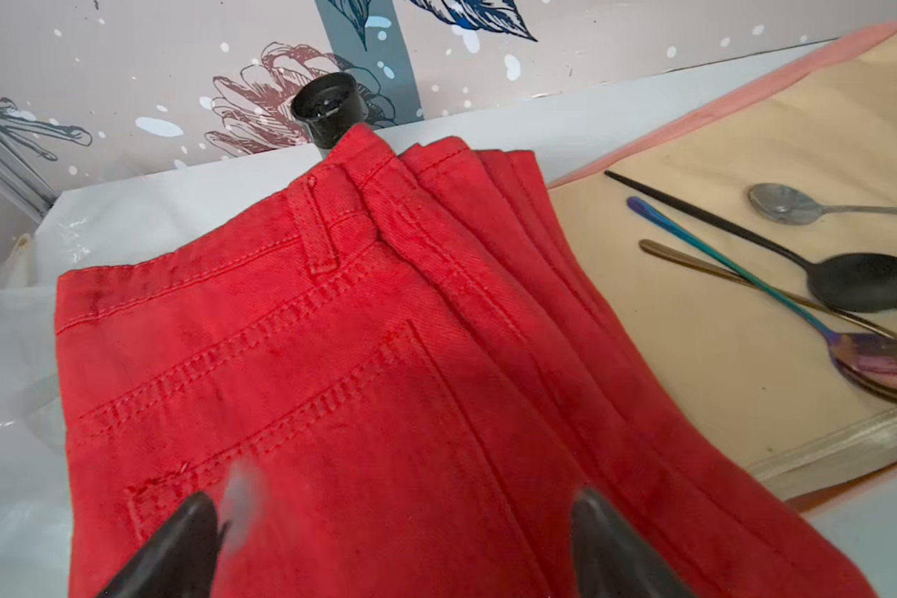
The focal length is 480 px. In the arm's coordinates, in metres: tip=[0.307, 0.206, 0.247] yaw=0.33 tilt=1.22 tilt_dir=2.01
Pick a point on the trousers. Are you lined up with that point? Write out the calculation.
Trousers: pixel (366, 394)
Where the gripper would land if lowered straight down: (452, 579)
Error right in the image ≈ -0.028 m
Error up in the image ≈ 0.057 m
Image right, in the arm's axes = (cos(yaw), sin(yaw)) = (cos(0.33), sin(0.33)) = (0.946, 0.324)
Image up, in the arm's axes = (-sin(yaw), cos(yaw)) = (-0.324, 0.946)
Move = error right × image right + error up × image up = -0.028 × (0.946, 0.324) + 0.057 × (-0.324, 0.946) = (-0.045, 0.045) m
Goal = tip + move = (0.307, 0.206) + (-0.045, 0.045) = (0.262, 0.251) m
Distance to move = √((-0.045)² + 0.045²) = 0.064 m
Lined up (within 0.02 m)? 0.064 ≥ 0.02, so no
